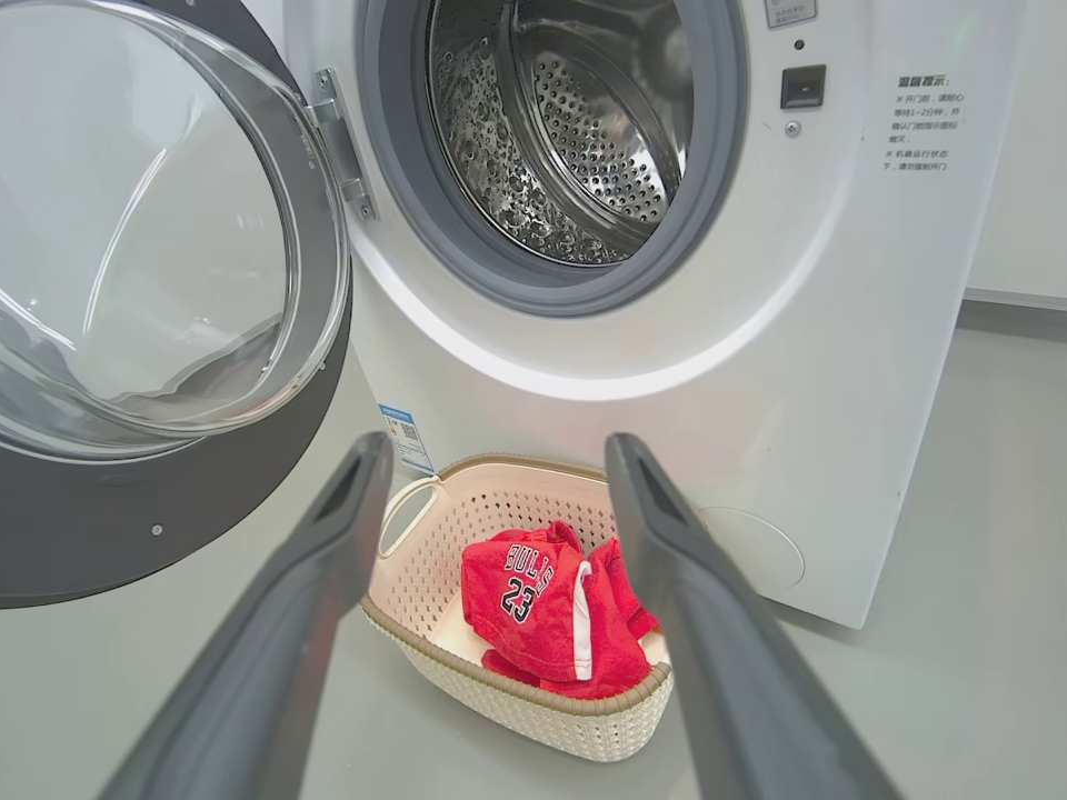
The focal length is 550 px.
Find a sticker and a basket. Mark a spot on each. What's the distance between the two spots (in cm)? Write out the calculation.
Sticker: pixel (925, 120), depth ~ 24.0 cm
Basket: pixel (500, 492), depth ~ 58.0 cm
Gap across the image ~ 28.7 cm
Depth gap = 58.0 - 24.0 = 34.0 cm
Distance = sqrt(gap across the image**2 + depth gap**2) = sqrt(28.7**2 + 34.0**2) = 44.5 cm
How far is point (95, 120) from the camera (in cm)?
29.4
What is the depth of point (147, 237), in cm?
32.1
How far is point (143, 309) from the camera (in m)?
0.32
